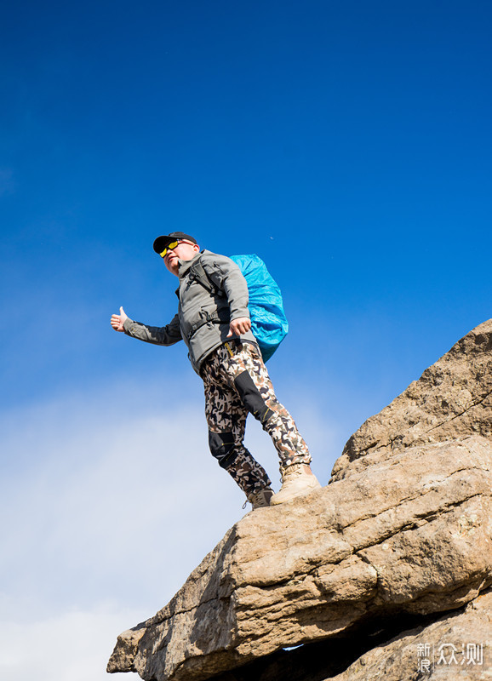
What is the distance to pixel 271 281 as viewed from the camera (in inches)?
271

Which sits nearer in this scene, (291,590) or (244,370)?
(291,590)

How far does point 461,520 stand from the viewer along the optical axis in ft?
14.2

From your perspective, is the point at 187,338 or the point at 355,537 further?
the point at 187,338

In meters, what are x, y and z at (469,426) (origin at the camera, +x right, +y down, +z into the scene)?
(2.31, 0.89, 5.78)

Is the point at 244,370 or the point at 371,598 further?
the point at 244,370

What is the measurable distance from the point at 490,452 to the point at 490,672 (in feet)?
6.24

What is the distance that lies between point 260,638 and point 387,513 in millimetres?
1576

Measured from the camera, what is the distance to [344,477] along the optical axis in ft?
20.6

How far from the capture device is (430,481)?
4.65m

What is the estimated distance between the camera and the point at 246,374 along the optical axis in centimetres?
589

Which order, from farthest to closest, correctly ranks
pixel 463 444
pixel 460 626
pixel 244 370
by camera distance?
pixel 244 370, pixel 463 444, pixel 460 626

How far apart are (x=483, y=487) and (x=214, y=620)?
2.75 metres

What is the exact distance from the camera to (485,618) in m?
4.31

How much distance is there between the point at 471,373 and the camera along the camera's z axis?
6020 mm

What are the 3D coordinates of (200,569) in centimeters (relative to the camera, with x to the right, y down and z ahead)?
(-51, 254, 622)

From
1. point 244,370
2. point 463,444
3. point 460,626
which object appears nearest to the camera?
point 460,626

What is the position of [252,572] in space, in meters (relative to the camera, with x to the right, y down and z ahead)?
(0.05, 1.95, 4.70)

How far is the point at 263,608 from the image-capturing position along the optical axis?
4.74 m

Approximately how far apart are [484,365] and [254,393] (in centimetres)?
246

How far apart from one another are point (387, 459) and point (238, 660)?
7.84ft

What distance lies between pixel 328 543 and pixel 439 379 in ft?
8.39

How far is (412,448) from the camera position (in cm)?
538
